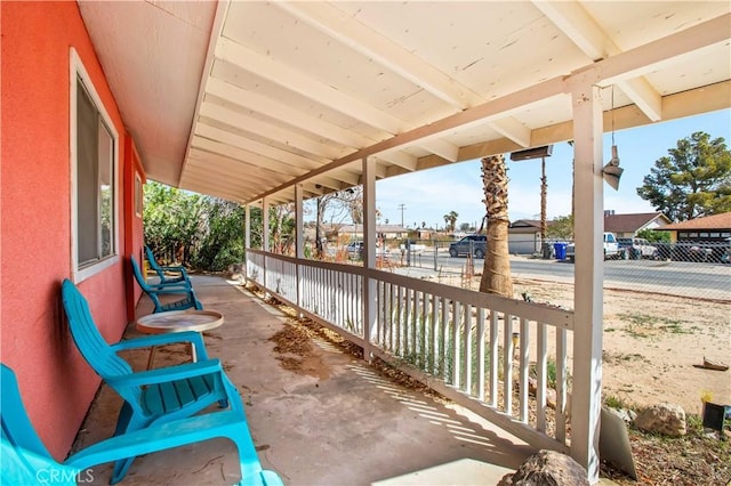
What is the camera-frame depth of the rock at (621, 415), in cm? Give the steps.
Opposite edges: (603, 406), (633, 423)
Real size across the line of sight ≈ 27.9 cm
Size in the image = √((633 − 603)² + (423 − 406)²) = 34 px
Focal length ≈ 370 px
Distance = focal length × real size / size in the image = 370 × 27.9 / 34 = 303.6 cm
